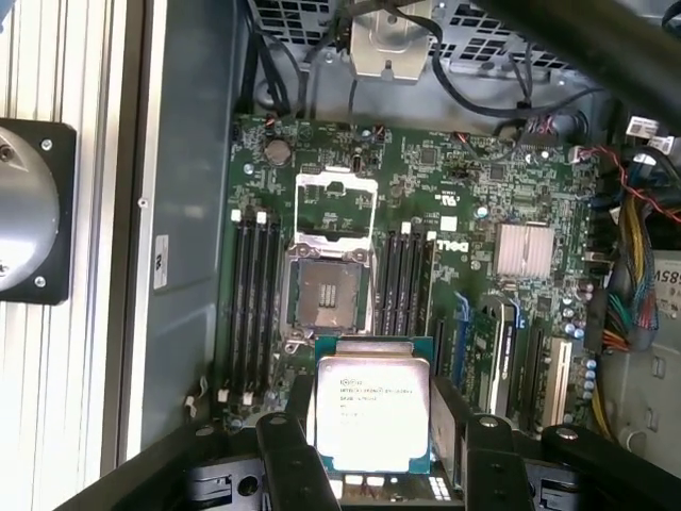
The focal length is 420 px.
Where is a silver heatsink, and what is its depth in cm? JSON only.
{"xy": [524, 252], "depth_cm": 34.0}
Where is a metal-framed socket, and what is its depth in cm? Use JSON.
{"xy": [331, 293], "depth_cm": 34.8}
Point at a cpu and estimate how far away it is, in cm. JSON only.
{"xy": [372, 409], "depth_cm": 15.5}
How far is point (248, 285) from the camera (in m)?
0.347
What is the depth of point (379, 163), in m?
0.345
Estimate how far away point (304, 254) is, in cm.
34.3
